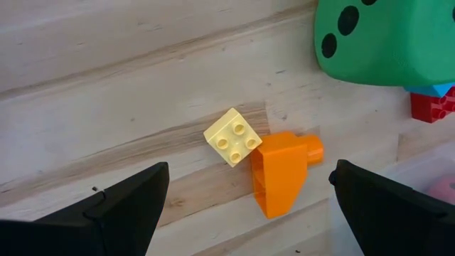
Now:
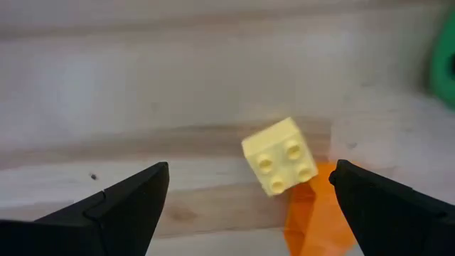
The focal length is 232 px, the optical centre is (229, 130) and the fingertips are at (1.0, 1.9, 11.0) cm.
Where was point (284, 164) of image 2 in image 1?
[236, 139]
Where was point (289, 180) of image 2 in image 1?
[243, 151]
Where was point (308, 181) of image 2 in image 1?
[256, 148]
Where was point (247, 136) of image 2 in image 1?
[207, 128]
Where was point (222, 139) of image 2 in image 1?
[190, 134]
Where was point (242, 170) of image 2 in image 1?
[210, 154]
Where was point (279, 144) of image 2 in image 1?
[228, 126]
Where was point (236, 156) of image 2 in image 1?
[203, 144]
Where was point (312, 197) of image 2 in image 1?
[261, 158]
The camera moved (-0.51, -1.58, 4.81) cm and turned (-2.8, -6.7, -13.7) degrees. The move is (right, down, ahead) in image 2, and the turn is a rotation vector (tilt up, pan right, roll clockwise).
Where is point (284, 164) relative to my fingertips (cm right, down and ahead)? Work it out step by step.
Same point in image 1: (236, 139)
Lens distortion: small
With the camera's turn undone = (236, 139) rotated by (2.8, 6.7, 13.7) degrees = (262, 132)
Disparity in y = 132 - 164 = -32 px
Pixels from centre = 132 - 130 = 2 px
Depth = (focal length * move down - pixels from centre * move ahead) / disparity = (232 * (-1.58) - 2 * 4.81) / (-32) = (-366.56 - 9.62) / (-32) = -376.18 / (-32) = 11.8 cm
Right of the camera = (x - centre x) * depth / focal length = (284 - 229) * 11.8 / 232 = 2.8 cm
Down from the camera = (y - centre y) * depth / focal length = (164 - 130) * 11.8 / 232 = 1.7 cm
From the fingertips = (right, down, depth) - fingertips = (2.8, 1.7, 11.8) - (1.0, 1.9, 11.0) = (1.8, -0.2, 0.8) cm
Between the fingers? maybe
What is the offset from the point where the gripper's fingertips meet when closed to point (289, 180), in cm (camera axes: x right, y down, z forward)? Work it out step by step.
Same point in image 1: (243, 151)
Lens distortion: small
With the camera's turn undone = (243, 151) rotated by (2.8, 6.7, 13.7) degrees = (266, 146)
Disparity in y = 146 - 180 = -34 px
Pixels from centre = 146 - 130 = 16 px
Depth = (focal length * move down - pixels from centre * move ahead) / disparity = (232 * (-1.58) - 16 * 4.81) / (-34) = (-366.56 - 76.96) / (-34) = -443.52 / (-34) = 13.0 cm
Right of the camera = (x - centre x) * depth / focal length = (289 - 229) * 13.0 / 232 = 3.4 cm
Down from the camera = (y - centre y) * depth / focal length = (180 - 130) * 13.0 / 232 = 2.8 cm
From the fingertips = (right, down, depth) - fingertips = (3.4, 2.8, 13.0) - (1.0, 1.9, 11.0) = (2.4, 0.9, 2.0) cm
Between the fingers? no
